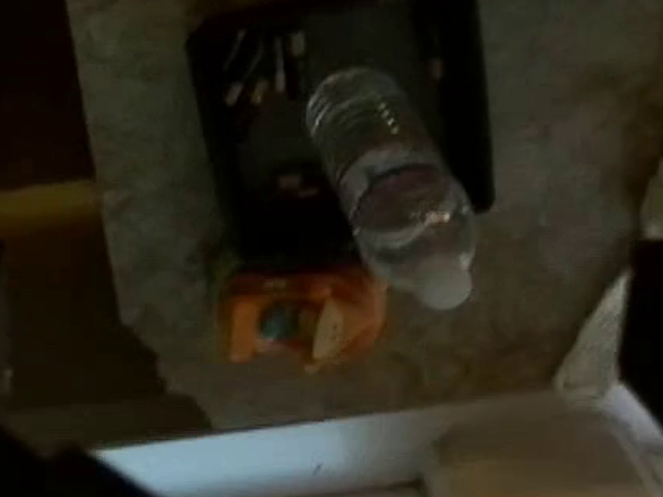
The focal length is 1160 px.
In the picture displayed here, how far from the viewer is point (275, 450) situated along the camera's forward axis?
1000 mm

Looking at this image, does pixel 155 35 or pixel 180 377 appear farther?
pixel 180 377

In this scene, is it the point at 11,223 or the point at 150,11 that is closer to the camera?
the point at 150,11

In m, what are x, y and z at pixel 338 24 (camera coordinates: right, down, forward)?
(0.004, -0.140, 0.727)

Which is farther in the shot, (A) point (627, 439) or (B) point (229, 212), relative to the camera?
(A) point (627, 439)

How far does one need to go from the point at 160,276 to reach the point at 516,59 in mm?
282

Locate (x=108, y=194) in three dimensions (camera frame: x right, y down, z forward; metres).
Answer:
(-0.150, -0.035, 0.772)

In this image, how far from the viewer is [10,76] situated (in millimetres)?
1243

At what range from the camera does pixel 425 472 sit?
1029 mm

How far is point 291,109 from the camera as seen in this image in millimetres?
758

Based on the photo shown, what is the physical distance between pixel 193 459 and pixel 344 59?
1.337ft

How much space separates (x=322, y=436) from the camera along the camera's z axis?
3.274 ft

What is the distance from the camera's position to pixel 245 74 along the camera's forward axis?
71.8 cm

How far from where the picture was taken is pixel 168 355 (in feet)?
2.84

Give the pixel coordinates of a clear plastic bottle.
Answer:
[389,180]

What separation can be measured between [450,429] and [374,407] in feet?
0.35

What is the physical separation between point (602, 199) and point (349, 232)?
0.629 ft

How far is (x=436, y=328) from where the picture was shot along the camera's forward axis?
89.6 cm
